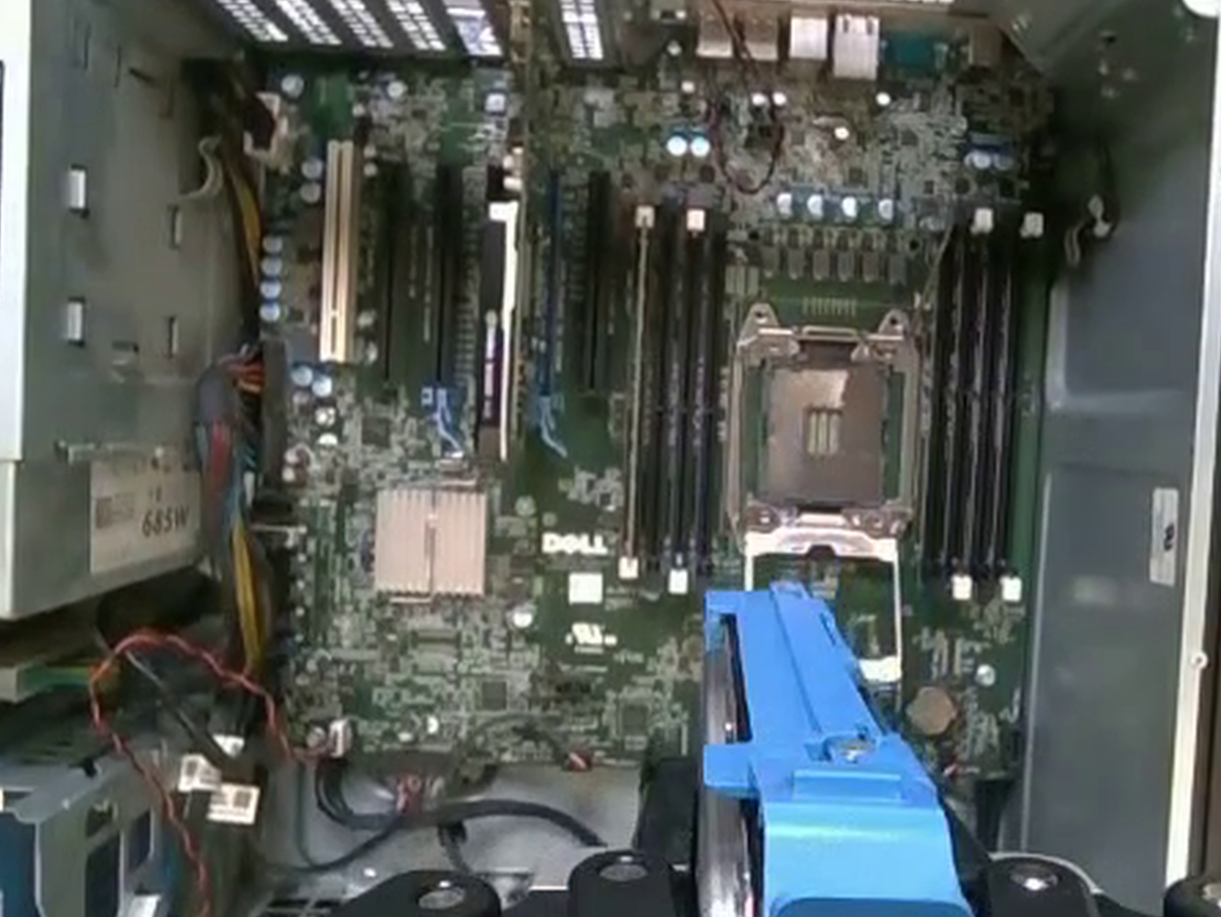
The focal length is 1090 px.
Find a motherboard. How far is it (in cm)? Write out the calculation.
Location: (628, 343)
Endpoints: (269, 399), (1035, 408)
Size in pixels = √((1035 - 269)² + (408 - 399)²) = 766 px
Real size ≈ 31.5 cm
Distance = focal length × real size / size in pixels = 1090 × 31.5 / 766 = 44.8 cm
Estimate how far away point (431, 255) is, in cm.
44.2
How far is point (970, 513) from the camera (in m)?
0.454
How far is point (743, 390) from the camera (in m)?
0.449
